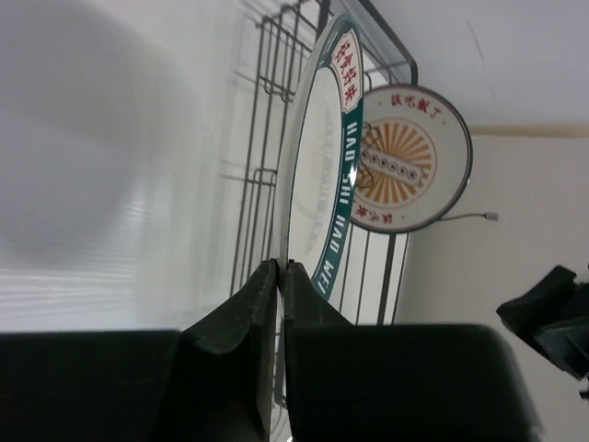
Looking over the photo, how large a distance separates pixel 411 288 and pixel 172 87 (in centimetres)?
99.5

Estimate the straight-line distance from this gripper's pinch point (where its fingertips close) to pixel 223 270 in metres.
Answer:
0.260

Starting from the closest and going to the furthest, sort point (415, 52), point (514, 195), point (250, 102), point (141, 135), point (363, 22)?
1. point (141, 135)
2. point (250, 102)
3. point (363, 22)
4. point (415, 52)
5. point (514, 195)

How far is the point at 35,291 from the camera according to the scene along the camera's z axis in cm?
24.8

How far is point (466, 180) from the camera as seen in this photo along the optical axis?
1.467 ft

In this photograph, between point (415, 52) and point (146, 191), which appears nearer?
point (146, 191)

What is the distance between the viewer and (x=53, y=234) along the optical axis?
9.92 inches

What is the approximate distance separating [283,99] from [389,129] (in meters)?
0.152

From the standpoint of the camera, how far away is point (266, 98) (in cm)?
40.8

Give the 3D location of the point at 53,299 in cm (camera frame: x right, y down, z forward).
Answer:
(-17.7, 5.7, 25.8)

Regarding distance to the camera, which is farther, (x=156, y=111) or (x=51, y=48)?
(x=156, y=111)

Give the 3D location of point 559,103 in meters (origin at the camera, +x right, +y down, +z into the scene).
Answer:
(0.576, -0.260, 0.788)

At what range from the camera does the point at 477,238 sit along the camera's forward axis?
41.26 inches

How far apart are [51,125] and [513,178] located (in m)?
1.100

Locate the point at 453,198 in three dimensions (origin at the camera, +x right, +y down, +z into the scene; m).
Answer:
(0.195, -0.029, 0.452)

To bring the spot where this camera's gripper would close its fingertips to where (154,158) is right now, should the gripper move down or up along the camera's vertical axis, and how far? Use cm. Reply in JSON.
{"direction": "up", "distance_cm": 7.2}

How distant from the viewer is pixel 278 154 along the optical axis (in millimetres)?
440

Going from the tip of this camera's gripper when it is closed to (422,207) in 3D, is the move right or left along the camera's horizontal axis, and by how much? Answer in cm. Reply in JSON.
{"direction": "right", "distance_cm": 16.9}

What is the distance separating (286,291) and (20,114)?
0.227 metres

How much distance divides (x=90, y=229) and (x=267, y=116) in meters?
0.226

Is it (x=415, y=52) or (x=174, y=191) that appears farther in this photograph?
(x=415, y=52)

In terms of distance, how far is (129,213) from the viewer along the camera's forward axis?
0.970 feet

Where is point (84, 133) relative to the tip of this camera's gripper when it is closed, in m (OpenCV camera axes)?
(-0.147, -0.082, 0.108)

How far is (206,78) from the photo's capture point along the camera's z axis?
0.337 m

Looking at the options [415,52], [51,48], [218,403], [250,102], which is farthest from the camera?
[415,52]

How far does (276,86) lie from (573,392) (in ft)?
3.204

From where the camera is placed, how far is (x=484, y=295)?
1019 mm
